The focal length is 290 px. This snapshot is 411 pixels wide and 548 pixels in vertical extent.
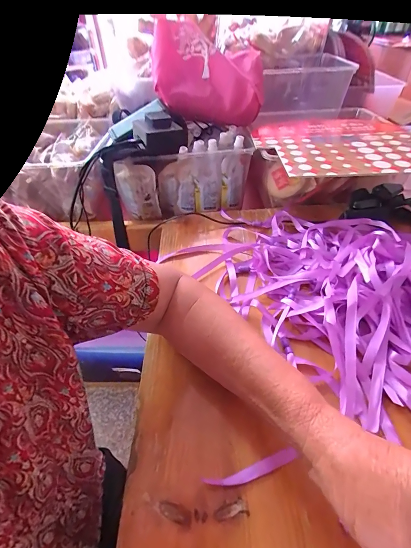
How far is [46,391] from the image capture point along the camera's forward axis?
0.231m

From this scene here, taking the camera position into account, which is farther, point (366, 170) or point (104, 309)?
point (366, 170)

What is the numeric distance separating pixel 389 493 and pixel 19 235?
0.844 ft

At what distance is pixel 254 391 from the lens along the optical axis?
228 millimetres

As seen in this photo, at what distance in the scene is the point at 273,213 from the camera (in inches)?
21.44

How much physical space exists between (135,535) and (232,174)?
0.539 meters

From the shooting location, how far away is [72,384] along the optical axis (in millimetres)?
238

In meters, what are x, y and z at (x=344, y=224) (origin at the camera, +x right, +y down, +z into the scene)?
(0.221, -0.079, 0.461)

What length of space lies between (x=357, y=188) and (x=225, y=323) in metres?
0.445

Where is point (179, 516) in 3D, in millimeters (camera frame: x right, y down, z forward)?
(-20, 190, 227)

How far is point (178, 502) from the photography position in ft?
0.763

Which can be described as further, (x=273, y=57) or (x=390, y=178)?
(x=273, y=57)

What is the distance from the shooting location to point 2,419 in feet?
0.634

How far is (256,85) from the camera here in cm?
59.9

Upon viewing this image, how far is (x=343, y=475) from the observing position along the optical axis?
15.9cm

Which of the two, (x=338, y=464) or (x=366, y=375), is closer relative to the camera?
(x=338, y=464)

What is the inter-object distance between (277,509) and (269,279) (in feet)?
0.799

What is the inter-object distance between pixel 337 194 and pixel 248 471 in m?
0.530

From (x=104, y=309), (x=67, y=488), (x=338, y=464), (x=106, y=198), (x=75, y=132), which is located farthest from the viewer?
(x=75, y=132)

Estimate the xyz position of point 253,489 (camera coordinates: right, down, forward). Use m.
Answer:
(0.039, 0.173, 0.232)

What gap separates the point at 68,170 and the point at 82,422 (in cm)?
47.0

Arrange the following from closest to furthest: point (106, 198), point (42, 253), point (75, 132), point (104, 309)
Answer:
point (42, 253)
point (104, 309)
point (106, 198)
point (75, 132)

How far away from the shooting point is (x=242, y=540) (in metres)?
0.215
